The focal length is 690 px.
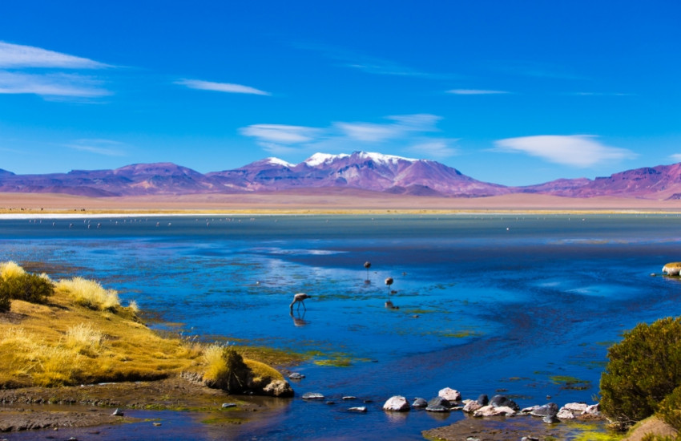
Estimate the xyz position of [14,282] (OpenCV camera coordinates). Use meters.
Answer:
(-7.59, 1.45, 16.09)

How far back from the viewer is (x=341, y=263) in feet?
117

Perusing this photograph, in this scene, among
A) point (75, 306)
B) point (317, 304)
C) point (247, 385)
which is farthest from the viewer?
point (317, 304)

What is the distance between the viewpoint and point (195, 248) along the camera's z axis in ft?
153

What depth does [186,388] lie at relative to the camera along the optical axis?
38.5ft

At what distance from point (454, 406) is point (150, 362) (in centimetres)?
566

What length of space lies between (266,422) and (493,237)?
50.2m

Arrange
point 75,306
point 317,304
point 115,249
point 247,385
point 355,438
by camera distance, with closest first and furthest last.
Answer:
point 355,438 → point 247,385 → point 75,306 → point 317,304 → point 115,249

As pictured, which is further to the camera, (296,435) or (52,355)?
(52,355)

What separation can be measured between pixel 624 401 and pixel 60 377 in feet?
28.5

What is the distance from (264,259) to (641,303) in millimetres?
21148

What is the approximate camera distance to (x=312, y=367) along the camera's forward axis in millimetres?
13516

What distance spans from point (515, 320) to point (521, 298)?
4.22 m

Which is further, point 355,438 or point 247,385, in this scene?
point 247,385

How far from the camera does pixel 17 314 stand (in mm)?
14477

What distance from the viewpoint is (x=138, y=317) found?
18453 mm

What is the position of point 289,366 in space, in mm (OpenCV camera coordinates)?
(-1002, 2863, 13602)

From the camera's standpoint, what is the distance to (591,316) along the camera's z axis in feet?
63.2

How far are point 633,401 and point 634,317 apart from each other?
35.2 ft

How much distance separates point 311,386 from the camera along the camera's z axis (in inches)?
479

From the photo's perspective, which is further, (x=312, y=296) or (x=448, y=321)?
(x=312, y=296)

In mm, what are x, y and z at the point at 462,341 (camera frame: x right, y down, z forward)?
(2801, 2783, 15836)

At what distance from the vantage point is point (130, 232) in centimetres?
6969
